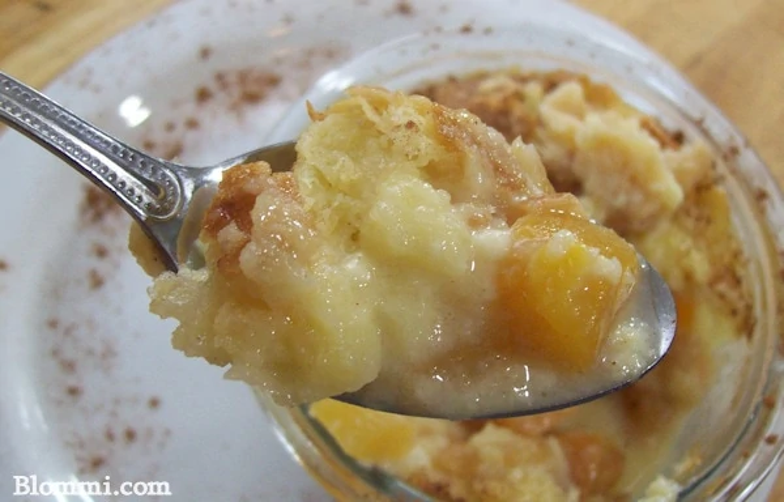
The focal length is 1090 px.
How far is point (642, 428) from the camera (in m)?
0.165
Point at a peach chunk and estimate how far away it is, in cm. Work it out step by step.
Location: (563, 285)
Opposite edges: (557, 366), (570, 212)
Apparent size = √((570 - 557)² + (366 - 212)²) = 155 px
Physical size ≈ 1.8 cm
Depth = focal length × physical size / apparent size = 1090 × 1.8 / 155 = 12.7 cm
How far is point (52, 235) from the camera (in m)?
0.182
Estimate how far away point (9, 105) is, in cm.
14.2
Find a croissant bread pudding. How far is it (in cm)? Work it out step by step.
Location: (407, 268)
Opposite edges: (160, 276), (634, 284)
Apparent size = √((634 - 160)² + (284 - 276)²) = 474 px
Physical size ≈ 5.5 cm
Depth = focal length × physical size / apparent size = 1090 × 5.5 / 474 = 12.6 cm
